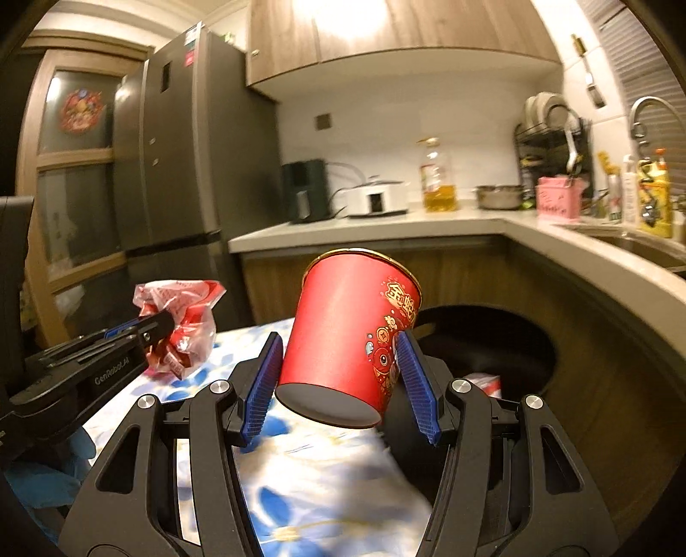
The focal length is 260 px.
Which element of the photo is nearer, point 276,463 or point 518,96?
point 276,463

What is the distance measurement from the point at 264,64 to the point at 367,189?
0.791m

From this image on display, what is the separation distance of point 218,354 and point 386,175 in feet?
3.740

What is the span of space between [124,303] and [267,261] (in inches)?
38.02

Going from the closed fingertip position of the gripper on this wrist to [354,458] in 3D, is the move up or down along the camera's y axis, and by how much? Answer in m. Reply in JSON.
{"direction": "down", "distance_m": 0.158}

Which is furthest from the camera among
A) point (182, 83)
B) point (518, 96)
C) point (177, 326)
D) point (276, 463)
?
point (518, 96)

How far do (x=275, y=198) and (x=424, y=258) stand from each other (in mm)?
850

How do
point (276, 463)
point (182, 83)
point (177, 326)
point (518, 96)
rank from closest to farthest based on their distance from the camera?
1. point (177, 326)
2. point (276, 463)
3. point (182, 83)
4. point (518, 96)

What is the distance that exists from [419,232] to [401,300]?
0.685 meters

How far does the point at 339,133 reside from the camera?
124.8 centimetres

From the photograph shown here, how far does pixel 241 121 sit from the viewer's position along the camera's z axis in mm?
968

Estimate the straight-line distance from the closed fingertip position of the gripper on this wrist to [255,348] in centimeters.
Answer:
39.0

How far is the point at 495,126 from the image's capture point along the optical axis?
1.026 meters

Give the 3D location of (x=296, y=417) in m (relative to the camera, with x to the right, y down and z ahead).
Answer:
(-0.053, 0.179, 0.284)

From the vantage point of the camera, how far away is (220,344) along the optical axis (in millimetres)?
484

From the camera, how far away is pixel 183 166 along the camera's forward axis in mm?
769

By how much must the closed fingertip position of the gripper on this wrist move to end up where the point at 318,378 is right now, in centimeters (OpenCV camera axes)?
(-0.9, 0.3, -3.6)

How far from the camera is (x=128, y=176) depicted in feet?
2.825

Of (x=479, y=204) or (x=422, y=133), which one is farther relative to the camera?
(x=422, y=133)

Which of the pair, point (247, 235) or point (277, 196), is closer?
point (247, 235)

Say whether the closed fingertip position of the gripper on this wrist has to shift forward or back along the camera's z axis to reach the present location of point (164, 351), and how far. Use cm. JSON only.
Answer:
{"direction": "forward", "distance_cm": 2.7}

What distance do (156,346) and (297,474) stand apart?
17.7cm

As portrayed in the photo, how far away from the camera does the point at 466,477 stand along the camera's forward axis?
0.040 metres

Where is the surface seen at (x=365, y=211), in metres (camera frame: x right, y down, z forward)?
(0.101, -0.245, 1.023)

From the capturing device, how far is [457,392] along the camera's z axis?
2.73 inches

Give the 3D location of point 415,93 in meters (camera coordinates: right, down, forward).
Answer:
(0.395, -0.932, 1.087)

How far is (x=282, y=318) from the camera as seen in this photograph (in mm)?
1002
